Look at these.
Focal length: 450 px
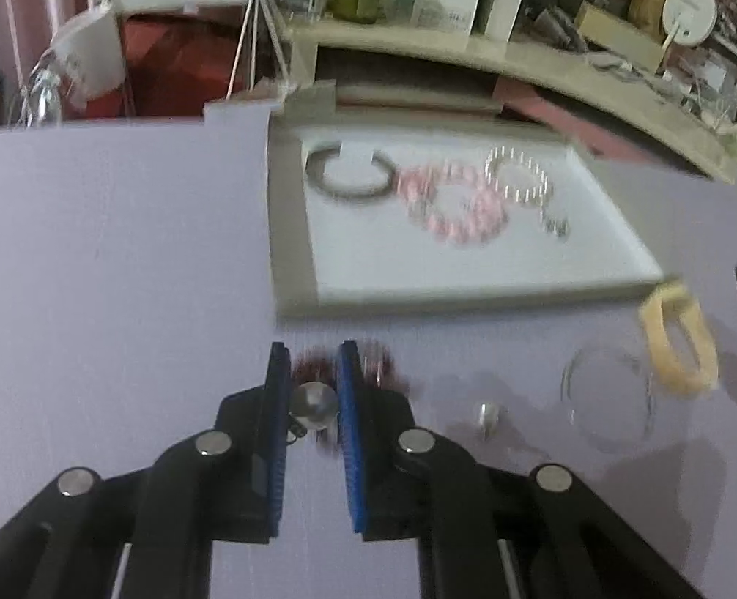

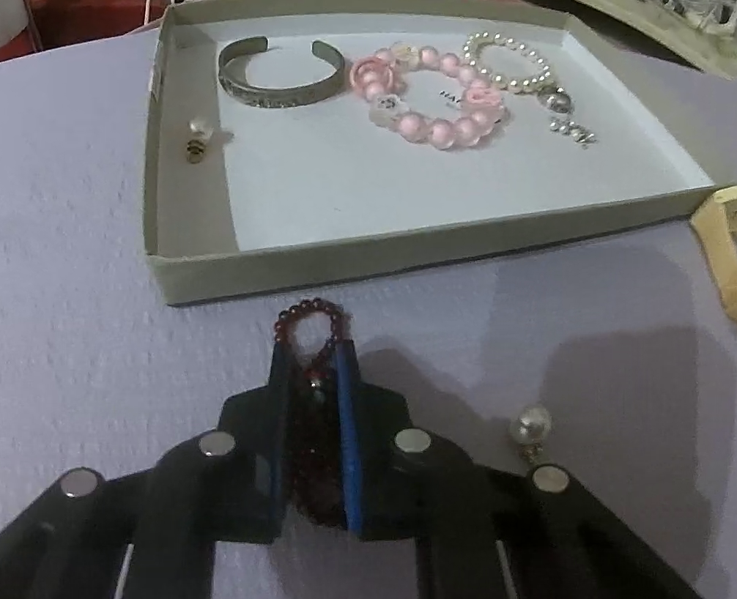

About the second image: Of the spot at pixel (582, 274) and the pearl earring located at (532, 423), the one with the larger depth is the spot at pixel (582, 274).
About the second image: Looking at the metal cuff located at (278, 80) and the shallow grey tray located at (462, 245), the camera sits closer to the shallow grey tray.
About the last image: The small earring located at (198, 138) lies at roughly 17.3 centimeters from the camera.
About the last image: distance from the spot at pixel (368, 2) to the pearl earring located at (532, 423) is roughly 25.1 centimeters
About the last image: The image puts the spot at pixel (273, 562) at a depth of 10.3 centimeters.
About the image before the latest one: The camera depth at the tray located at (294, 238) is 27.7 centimeters.
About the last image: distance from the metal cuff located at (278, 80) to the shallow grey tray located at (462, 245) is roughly 13.4 centimeters
